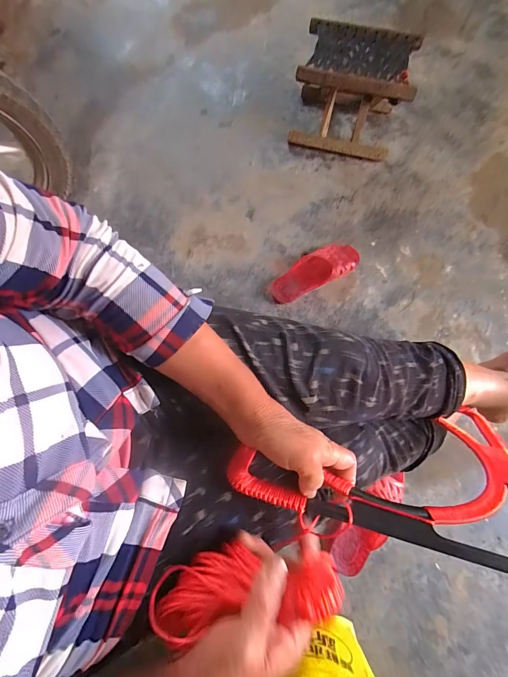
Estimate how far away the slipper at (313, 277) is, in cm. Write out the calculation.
Edges: (268, 293), (356, 249)
Real size parallel to the image plane ≈ 23.5 cm
Apparent size = √((356 - 268)² + (293 - 249)²) = 98 px
Focal length ≈ 330 px
Distance from the camera = focal length · real size / apparent size = 330 · 23.5 / 98 = 79.1 cm
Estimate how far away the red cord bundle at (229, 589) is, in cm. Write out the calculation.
Edges: (149, 611), (339, 577)
Real size parallel to the image plane ≈ 16.2 cm
Apparent size = √((339 - 149)² + (611 - 577)²) = 193 px
Distance from the camera = focal length · real size / apparent size = 330 · 16.2 / 193 = 27.7 cm
